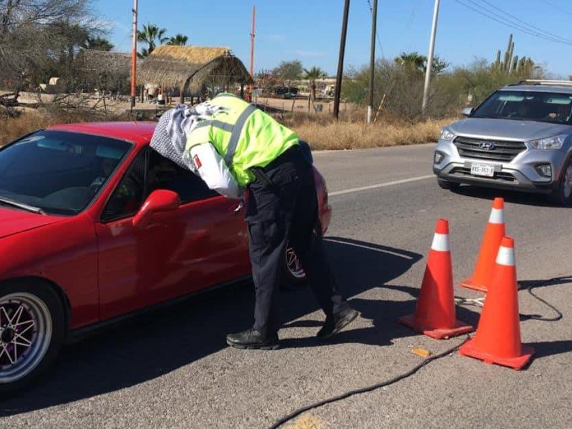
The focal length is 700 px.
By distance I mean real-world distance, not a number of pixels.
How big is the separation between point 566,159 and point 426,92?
21.0 metres

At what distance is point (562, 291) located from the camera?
617 centimetres

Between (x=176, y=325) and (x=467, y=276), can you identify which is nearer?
(x=176, y=325)

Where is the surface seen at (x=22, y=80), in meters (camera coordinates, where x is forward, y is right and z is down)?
(22.69, -8.67, -4.42)

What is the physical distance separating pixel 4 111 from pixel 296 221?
741 inches

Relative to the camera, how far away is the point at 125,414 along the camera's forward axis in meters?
3.53

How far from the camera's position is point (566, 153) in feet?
34.6

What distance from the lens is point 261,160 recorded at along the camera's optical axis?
4080mm

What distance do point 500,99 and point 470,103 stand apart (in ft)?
106

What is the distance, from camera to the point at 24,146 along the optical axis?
496 centimetres

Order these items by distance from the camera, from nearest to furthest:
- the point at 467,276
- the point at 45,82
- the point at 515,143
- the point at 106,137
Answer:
1. the point at 106,137
2. the point at 467,276
3. the point at 515,143
4. the point at 45,82

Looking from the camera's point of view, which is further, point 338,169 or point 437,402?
point 338,169

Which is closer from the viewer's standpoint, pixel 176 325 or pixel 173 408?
pixel 173 408

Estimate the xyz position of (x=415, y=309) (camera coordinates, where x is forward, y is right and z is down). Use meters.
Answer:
(5.43, 0.99, 0.73)

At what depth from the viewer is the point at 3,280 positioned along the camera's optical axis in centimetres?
346

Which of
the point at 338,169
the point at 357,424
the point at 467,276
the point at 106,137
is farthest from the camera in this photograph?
the point at 338,169

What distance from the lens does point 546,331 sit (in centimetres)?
513

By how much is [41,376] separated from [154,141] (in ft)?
5.03

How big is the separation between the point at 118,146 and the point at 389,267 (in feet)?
10.3

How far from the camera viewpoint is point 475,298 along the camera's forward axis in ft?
19.3

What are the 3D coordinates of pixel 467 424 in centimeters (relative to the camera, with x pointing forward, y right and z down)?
(366, 94, 109)

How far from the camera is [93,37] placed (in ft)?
79.5

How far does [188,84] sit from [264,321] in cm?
3473
